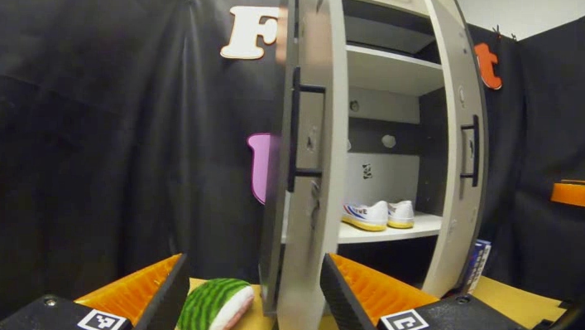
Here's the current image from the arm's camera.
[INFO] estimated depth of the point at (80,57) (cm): 35.1
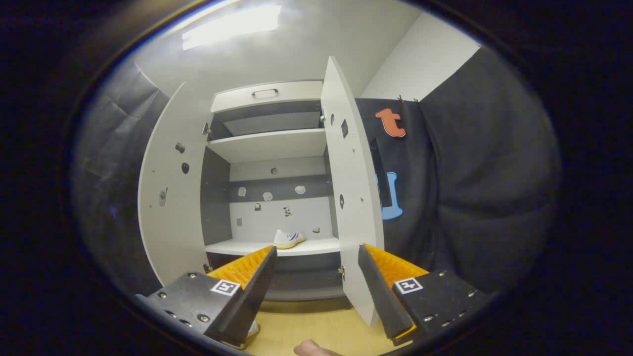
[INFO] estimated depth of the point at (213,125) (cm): 53.5
